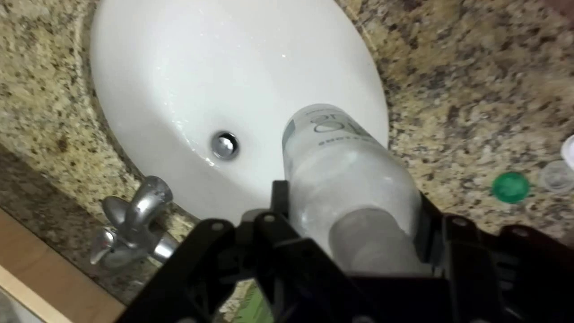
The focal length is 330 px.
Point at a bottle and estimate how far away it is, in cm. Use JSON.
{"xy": [345, 170], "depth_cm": 14.0}
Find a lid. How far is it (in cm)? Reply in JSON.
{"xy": [511, 186], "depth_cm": 34.5}
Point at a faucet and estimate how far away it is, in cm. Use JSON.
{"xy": [135, 220], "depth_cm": 39.7}
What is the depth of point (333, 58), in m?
0.354
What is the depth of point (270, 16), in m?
0.361
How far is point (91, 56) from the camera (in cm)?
43.4
